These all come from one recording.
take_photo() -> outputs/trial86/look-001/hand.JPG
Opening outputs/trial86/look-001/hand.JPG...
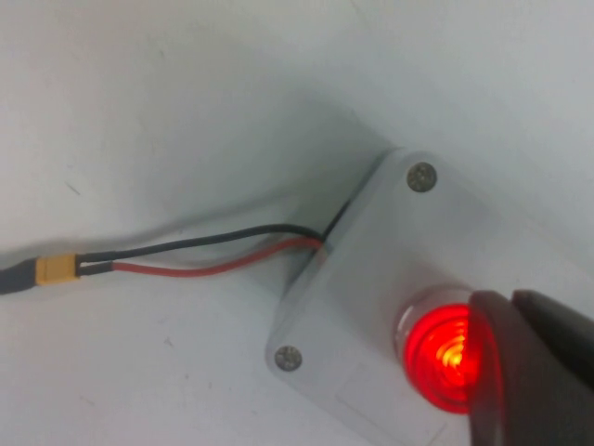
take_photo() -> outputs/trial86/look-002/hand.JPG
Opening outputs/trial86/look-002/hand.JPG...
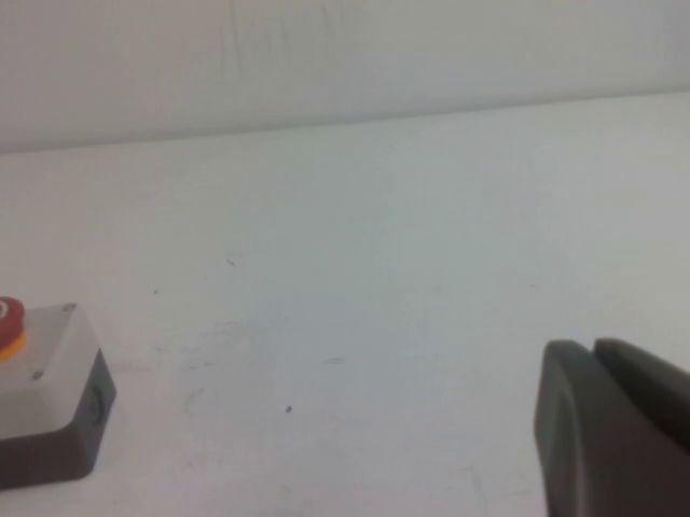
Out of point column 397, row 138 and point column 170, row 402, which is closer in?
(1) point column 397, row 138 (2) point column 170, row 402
(2) point column 170, row 402

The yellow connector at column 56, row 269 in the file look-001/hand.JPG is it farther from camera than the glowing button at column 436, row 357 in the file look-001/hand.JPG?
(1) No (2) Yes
(2) Yes

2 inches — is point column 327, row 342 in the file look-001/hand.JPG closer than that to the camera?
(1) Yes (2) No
(2) No

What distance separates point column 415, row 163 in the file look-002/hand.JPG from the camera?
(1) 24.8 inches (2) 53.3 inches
(1) 24.8 inches

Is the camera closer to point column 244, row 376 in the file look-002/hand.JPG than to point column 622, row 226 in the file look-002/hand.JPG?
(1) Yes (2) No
(1) Yes

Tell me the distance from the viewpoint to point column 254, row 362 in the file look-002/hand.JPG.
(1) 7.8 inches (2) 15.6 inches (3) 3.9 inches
(2) 15.6 inches

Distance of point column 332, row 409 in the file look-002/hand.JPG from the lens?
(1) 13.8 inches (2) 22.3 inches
(1) 13.8 inches

